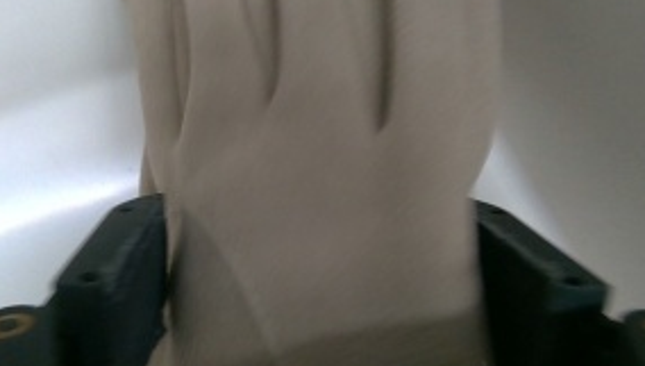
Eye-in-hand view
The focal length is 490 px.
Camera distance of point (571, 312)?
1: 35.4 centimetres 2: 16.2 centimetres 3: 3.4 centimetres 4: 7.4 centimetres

4: 7.4 centimetres

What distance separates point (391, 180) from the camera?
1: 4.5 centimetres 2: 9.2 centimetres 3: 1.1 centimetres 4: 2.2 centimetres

2: 9.2 centimetres

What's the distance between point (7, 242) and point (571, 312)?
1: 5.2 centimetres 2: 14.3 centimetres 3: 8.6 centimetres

2: 14.3 centimetres

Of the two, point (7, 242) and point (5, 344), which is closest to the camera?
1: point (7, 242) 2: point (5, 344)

2: point (5, 344)

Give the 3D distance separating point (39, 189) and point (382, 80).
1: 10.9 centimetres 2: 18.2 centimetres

1: 10.9 centimetres

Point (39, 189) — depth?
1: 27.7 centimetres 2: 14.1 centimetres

2: 14.1 centimetres

